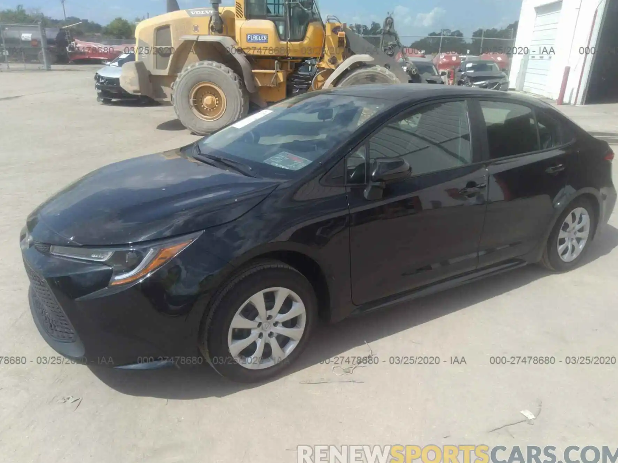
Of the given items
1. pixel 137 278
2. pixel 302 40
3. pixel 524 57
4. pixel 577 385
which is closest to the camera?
pixel 137 278

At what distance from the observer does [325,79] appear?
408 inches

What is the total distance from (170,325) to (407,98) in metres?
2.12

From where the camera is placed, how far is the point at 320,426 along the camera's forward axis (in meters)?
2.56

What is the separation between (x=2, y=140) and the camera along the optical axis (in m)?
9.00

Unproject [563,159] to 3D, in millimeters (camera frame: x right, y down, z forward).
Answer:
(2087, -587, 4035)

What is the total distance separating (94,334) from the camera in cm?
245

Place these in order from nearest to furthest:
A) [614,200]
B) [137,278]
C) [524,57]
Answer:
[137,278] < [614,200] < [524,57]

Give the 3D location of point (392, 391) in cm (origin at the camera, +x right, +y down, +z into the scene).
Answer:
(48, 92, 283)

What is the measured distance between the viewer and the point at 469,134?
11.6ft

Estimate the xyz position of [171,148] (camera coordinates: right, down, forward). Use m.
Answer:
(-2.43, -1.48, 8.71)

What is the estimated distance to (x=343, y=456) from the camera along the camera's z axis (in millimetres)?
2409

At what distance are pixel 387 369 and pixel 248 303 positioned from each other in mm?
994

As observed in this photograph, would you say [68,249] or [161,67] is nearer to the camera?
[68,249]

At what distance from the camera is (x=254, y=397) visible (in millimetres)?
2745

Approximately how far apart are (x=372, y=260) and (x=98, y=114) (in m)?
11.4

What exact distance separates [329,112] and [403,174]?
77 centimetres

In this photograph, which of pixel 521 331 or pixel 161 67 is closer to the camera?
pixel 521 331

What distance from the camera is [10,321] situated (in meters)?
3.34

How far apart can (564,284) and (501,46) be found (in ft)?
88.7

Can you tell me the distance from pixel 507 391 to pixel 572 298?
4.81 ft

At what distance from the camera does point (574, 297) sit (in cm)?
396

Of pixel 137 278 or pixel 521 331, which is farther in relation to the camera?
pixel 521 331
